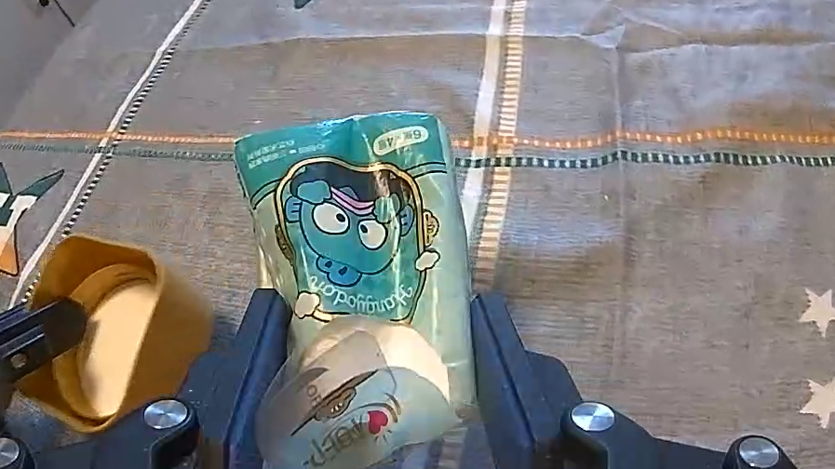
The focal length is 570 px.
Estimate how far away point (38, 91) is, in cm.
36.7
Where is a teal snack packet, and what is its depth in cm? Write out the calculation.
Location: (359, 226)
Endpoints: (286, 301), (468, 285)
Span in the image = √((468 − 286)² + (301 − 285)²) = 183 px
Real span ≈ 3.7 cm
Distance from the camera = focal length × real span ÷ span in the image = 570 × 3.7 ÷ 183 = 11.5 cm
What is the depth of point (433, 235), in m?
0.118
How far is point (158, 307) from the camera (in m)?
0.164
